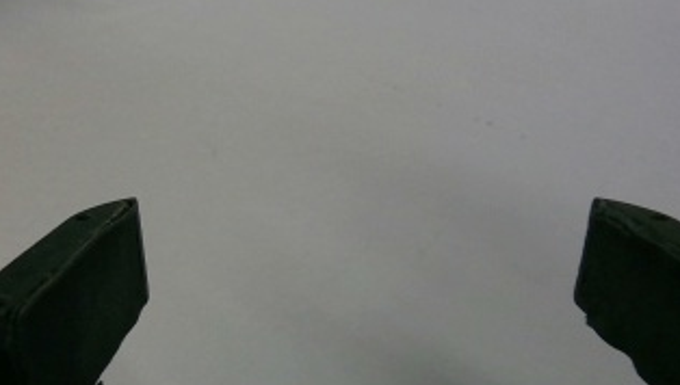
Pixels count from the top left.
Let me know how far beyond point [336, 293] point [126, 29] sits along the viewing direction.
Roughly 4.3 inches
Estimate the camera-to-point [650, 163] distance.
Roughly 7.4 inches
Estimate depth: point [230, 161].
Roughly 7.6 inches
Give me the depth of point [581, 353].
Roughly 5.5 inches
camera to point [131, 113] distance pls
Roughly 8.4 inches
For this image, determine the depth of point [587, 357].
Roughly 5.5 inches
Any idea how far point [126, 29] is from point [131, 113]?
Roughly 3.1 inches
